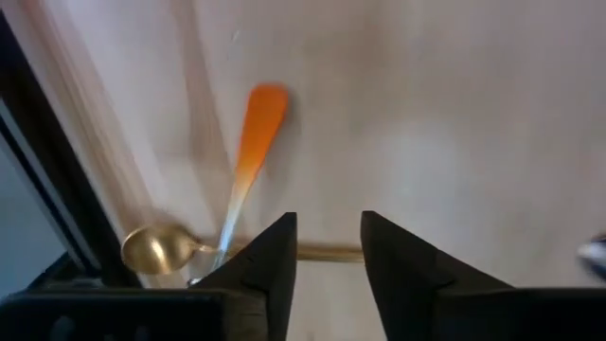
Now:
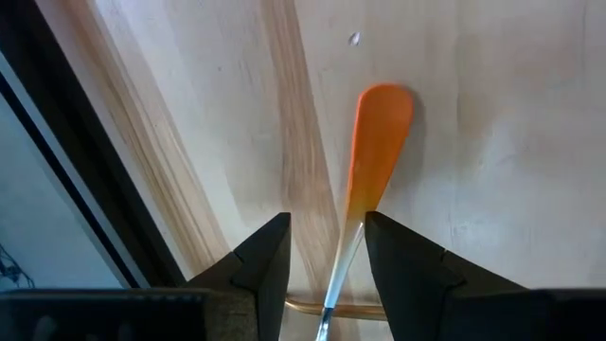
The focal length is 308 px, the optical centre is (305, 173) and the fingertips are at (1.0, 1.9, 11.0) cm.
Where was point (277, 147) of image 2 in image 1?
[186, 114]
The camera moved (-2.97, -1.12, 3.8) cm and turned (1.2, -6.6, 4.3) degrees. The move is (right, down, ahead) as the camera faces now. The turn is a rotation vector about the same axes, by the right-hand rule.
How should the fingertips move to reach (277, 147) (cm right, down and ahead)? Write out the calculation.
Match in image 1: (186, 114)
Lens distortion: small
Corrected for the turn = (186, 114) rotated by (-1.2, 6.6, -4.3) degrees = (222, 130)
Shift in x = 222 - 277 = -55 px
Pixels from centre = 222 - 305 = -83 px
Depth = (focal length * move right - pixels from centre * move ahead) / shift = (308 * (-2.97) - (-83) * 3.8) / (-55) = (-914.76 - (-315.4)) / (-55) = -599.36 / (-55) = 10.9 cm
Right of the camera = (x - centre x) * depth / focal length = (277 - 305) * 10.9 / 308 = -1.0 cm
Down from the camera = (y - centre y) * depth / focal length = (147 - 173) * 10.9 / 308 = -0.9 cm
Offset = (right, down, depth) - fingertips = (-1.0, -0.9, 10.9) - (1.0, 1.9, 11.0) = (-2.0, -2.8, -0.1) cm
Between the fingers? no
